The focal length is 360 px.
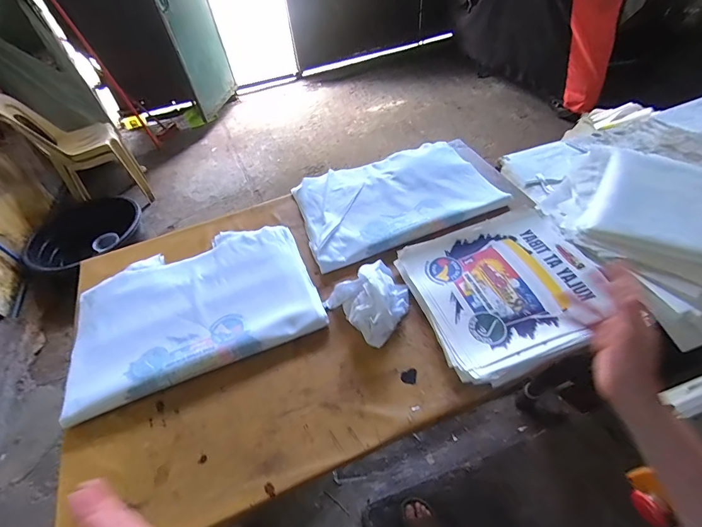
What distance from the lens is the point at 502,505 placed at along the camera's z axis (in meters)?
1.097

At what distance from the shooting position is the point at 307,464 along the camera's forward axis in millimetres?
635

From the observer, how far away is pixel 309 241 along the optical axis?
95.8cm

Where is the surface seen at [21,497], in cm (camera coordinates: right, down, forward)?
(-122.8, 87.1, 133.1)

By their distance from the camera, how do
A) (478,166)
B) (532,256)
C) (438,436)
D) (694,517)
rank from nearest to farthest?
(694,517) → (532,256) → (478,166) → (438,436)

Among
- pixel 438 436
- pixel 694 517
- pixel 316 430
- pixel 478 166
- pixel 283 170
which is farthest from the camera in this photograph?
pixel 283 170

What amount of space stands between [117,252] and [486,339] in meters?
0.979

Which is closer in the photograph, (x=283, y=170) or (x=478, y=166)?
(x=478, y=166)

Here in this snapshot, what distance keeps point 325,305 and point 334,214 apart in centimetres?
28.0

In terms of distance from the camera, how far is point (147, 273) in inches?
36.15

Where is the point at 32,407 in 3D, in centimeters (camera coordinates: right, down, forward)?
(-143.9, 65.1, 161.1)

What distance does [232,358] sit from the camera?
2.465ft

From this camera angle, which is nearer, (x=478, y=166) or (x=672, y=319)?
(x=672, y=319)

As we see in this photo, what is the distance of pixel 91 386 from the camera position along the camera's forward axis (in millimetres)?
719

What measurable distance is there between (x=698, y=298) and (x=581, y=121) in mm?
1607

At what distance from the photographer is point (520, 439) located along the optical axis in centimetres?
121.0

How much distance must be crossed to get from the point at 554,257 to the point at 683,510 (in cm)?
56.9

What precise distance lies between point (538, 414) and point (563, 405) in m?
0.107

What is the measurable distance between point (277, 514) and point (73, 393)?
0.786 metres

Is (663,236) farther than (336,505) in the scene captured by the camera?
No

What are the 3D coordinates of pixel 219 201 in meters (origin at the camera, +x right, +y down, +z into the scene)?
(-0.912, -0.431, 2.476)

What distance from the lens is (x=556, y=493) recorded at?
3.635 feet

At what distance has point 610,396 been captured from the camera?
371 millimetres
